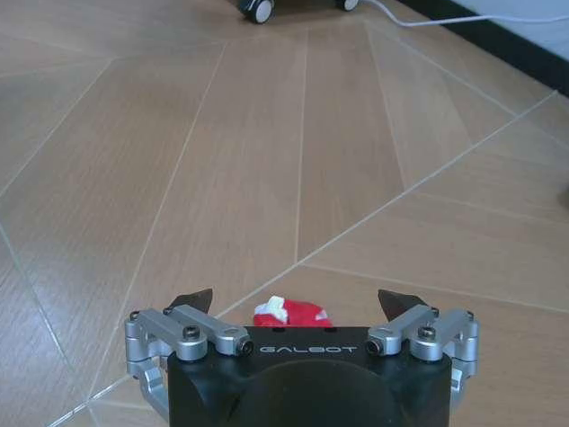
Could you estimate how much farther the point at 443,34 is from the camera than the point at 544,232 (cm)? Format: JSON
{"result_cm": 42.6}
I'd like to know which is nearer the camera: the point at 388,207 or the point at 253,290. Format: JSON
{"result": "point at 253,290"}
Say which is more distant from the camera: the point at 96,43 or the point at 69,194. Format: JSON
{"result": "point at 96,43"}
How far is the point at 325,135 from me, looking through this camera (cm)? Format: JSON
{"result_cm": 50.3}
